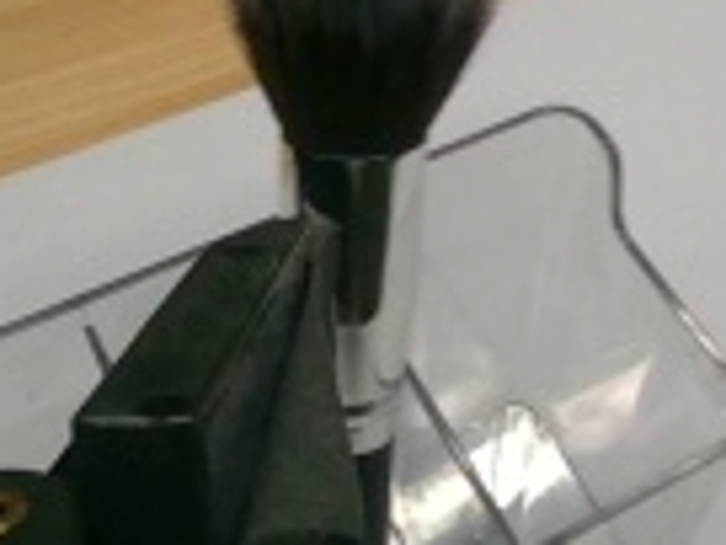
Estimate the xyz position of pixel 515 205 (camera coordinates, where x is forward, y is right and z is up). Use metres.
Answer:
(0.201, 0.027, 0.012)

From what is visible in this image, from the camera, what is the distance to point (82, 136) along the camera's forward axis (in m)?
0.352

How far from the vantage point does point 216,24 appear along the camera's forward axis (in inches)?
14.89

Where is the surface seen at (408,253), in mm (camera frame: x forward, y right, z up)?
(171, 7, 3)

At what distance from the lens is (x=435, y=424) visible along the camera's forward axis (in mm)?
179

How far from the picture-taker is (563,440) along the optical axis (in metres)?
0.236

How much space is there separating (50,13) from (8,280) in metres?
0.119

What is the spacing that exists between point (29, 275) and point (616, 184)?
6.63 inches

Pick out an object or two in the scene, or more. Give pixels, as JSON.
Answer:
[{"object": "clear plastic holder", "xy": [664, 344]}]

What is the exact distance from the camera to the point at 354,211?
6.40 inches

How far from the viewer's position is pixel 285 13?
0.466 feet

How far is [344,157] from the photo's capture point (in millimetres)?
157

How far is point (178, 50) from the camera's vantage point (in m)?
0.371
